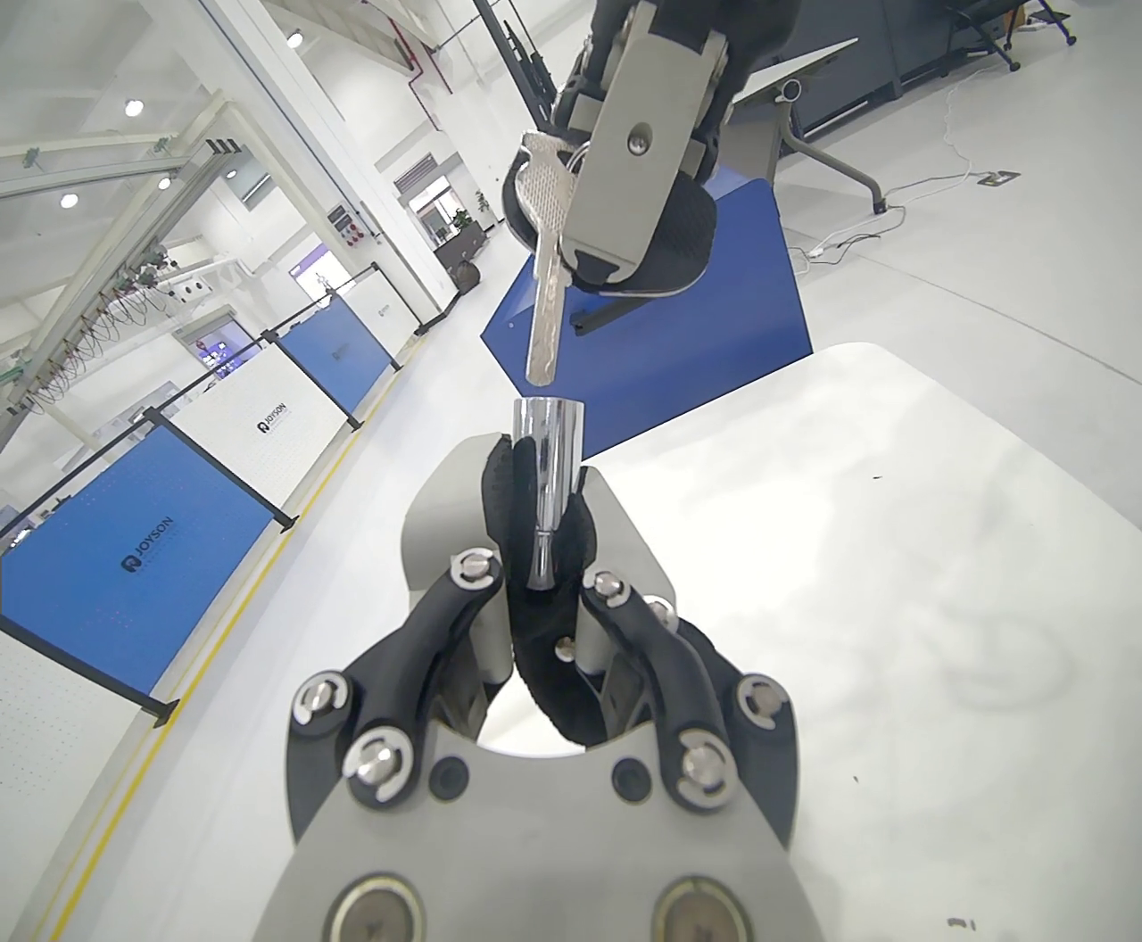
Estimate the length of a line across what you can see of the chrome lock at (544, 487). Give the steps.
Physical span ≈ 5.0 cm
Opposite edges: (540, 590), (549, 397)
Span in pixels = sqrt((549 - 540)^2 + (590 - 397)^2) = 193 px
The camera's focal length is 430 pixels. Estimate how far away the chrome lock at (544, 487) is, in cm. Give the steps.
Distance = focal length * physical span / span in pixels = 430 * 5.0 / 193 = 11.1 cm
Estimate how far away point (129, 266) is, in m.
4.843
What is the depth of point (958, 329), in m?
1.196
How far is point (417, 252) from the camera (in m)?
5.640
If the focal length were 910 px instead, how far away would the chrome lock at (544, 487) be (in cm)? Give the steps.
Distance = focal length * physical span / span in pixels = 910 * 5.0 / 193 = 23.6 cm
